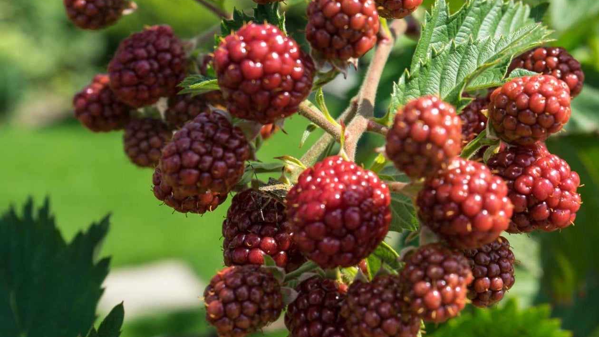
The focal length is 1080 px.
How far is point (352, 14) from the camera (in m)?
0.176
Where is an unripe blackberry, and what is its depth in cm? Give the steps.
Pixel: (339, 212)
Edge pixels: (336, 155), (341, 266)
Span in pixels = √((341 - 336)² + (266 - 155)²) = 111 px
Actual span ≈ 1.8 cm
Distance from the camera = focal length · actual span / span in pixels = 1080 · 1.8 / 111 = 17.5 cm
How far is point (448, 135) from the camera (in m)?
0.171
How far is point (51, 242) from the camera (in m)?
0.255
